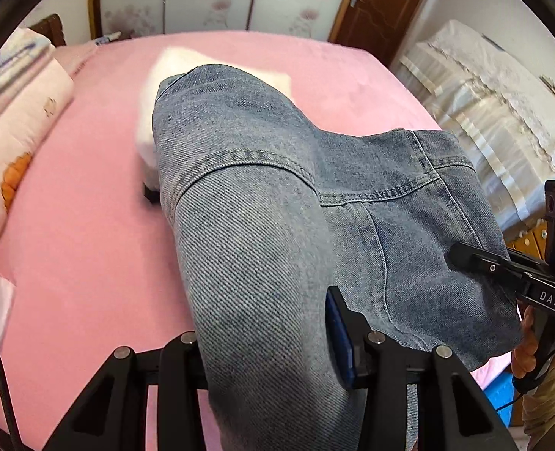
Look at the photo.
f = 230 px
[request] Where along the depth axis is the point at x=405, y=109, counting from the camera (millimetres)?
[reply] 807
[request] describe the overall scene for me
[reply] A black gripper is close to a big piece of dark grey-blue fabric with visible stitching, which fills much of the view. Behind it is a flat pink surface with something white on it and folded or bunched patterned fabric to the sides. A hand holding a black device shows at the right edge.
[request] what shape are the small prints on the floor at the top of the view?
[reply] small diamond-like motifs
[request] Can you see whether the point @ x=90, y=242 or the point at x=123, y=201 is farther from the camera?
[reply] point at x=123, y=201
